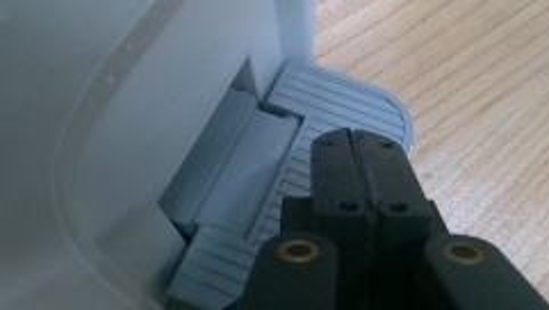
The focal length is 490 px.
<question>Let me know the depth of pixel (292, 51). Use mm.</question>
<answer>I'd estimate 132 millimeters.</answer>
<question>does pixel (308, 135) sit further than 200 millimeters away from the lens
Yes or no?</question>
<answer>No</answer>
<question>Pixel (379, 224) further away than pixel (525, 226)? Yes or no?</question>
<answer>No</answer>
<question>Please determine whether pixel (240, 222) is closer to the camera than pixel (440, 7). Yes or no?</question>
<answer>Yes</answer>
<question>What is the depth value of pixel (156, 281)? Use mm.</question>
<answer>Approximately 92 millimeters.</answer>
